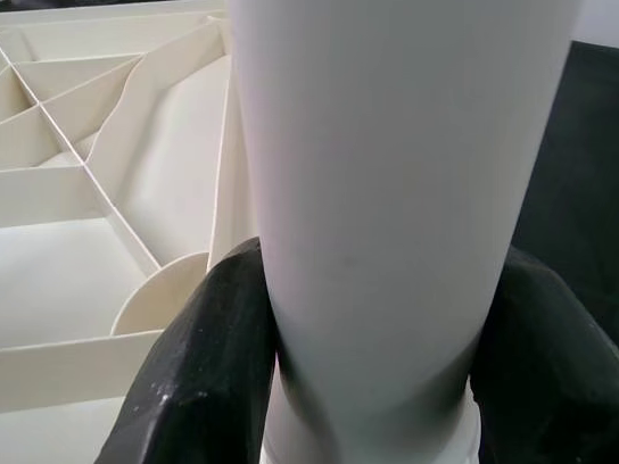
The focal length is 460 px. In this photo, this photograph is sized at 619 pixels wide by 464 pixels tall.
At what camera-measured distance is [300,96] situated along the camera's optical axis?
1.99 inches

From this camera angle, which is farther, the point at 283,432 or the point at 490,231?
the point at 283,432

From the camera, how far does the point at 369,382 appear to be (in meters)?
0.07

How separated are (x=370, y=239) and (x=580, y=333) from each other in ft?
0.10

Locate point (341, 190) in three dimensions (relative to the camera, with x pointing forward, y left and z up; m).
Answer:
(0.052, -0.004, 0.005)

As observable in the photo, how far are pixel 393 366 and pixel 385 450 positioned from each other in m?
0.02

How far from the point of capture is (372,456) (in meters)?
0.08

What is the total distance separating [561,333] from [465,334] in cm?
1.2

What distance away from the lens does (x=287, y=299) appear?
65 millimetres

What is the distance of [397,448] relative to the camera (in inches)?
3.02

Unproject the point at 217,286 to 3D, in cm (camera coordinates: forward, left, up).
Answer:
(7.1, 1.4, -0.8)

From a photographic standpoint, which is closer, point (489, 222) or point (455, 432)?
point (489, 222)

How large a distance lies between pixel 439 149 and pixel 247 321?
0.04m

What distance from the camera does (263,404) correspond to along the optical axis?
7.0 cm

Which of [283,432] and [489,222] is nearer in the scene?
[489,222]

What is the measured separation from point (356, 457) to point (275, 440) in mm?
18

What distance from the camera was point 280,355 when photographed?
0.07 meters

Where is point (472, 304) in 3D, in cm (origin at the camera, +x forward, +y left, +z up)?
(6.3, -2.2, -1.0)

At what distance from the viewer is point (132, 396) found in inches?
2.43

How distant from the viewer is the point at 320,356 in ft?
0.22
